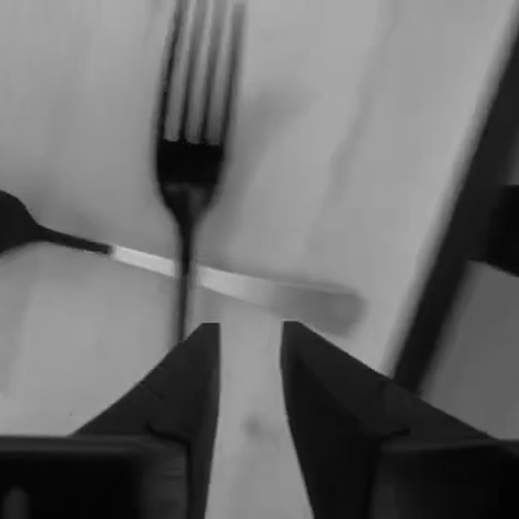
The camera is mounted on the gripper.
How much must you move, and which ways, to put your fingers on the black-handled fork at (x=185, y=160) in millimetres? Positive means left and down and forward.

[19, -35, 53]

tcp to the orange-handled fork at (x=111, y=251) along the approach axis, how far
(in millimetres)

42

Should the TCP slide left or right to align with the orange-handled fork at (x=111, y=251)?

left

